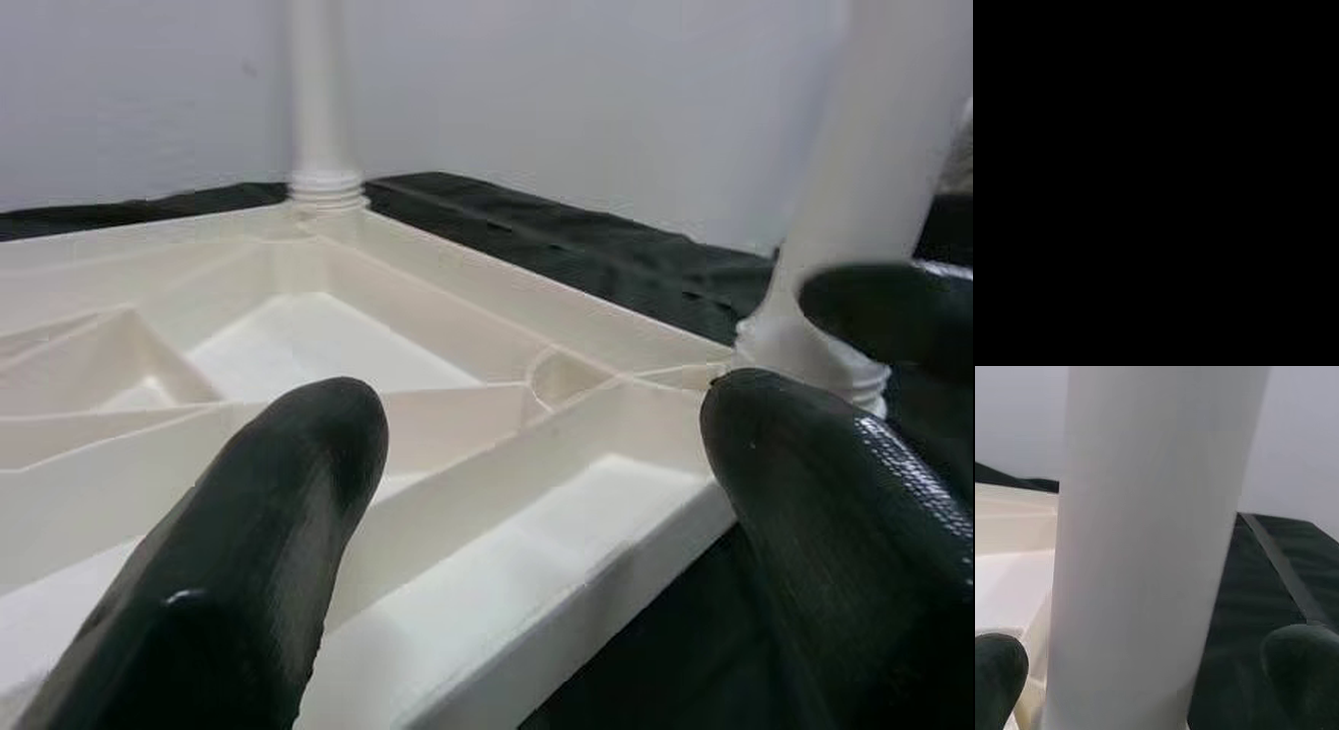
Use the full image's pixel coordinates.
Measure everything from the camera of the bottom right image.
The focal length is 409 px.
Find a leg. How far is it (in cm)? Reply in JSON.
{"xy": [1137, 570], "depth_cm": 7.4}
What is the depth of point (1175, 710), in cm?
9.0
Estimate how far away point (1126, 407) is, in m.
0.066
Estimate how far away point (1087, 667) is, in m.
0.086
